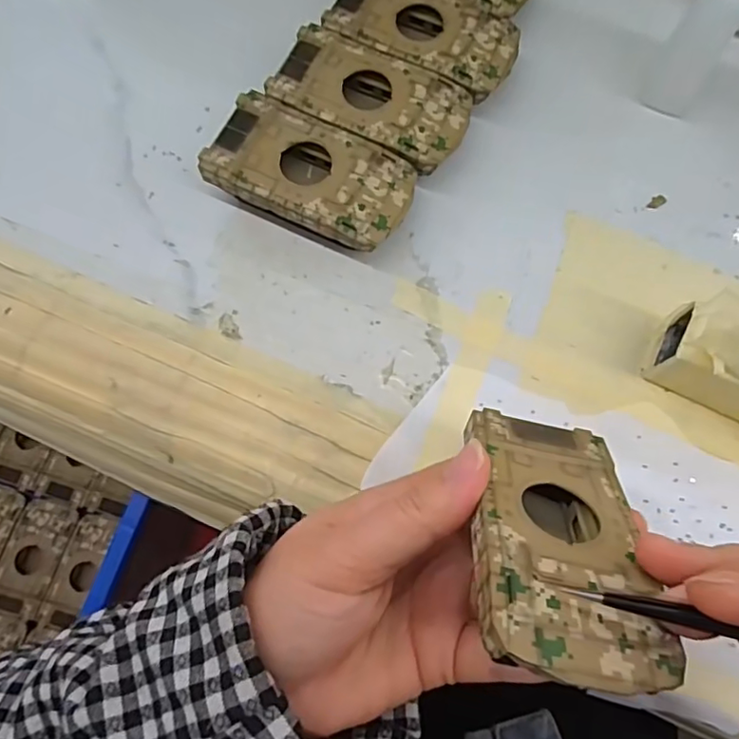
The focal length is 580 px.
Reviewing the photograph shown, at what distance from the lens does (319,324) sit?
27.9cm

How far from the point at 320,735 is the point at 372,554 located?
68 millimetres

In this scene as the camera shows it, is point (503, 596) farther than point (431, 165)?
No

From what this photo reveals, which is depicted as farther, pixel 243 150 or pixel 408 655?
pixel 243 150

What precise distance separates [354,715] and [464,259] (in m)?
0.205

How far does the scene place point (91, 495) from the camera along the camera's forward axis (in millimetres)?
519

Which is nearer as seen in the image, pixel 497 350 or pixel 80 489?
pixel 497 350

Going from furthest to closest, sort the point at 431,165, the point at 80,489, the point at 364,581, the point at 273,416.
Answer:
1. the point at 80,489
2. the point at 431,165
3. the point at 273,416
4. the point at 364,581

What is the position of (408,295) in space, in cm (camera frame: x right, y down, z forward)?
(1.9, -3.6, 28.4)

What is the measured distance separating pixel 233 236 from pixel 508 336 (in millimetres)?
145

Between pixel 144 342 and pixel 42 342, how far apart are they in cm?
4.6

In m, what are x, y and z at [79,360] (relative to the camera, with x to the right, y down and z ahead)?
(-0.132, -0.004, 0.267)

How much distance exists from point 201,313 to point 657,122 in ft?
0.845

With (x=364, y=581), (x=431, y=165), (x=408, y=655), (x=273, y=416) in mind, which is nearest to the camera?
(x=364, y=581)

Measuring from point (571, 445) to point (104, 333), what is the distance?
8.30 inches

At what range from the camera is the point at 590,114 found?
303 millimetres

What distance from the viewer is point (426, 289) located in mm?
285

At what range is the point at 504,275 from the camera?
0.287m

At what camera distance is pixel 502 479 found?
181 mm

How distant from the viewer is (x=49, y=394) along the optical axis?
26.5 centimetres

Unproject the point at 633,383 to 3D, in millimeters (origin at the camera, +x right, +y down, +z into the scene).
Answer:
(124, 7, 268)

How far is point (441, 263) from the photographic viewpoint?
0.290m

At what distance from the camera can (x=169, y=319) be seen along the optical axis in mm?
280
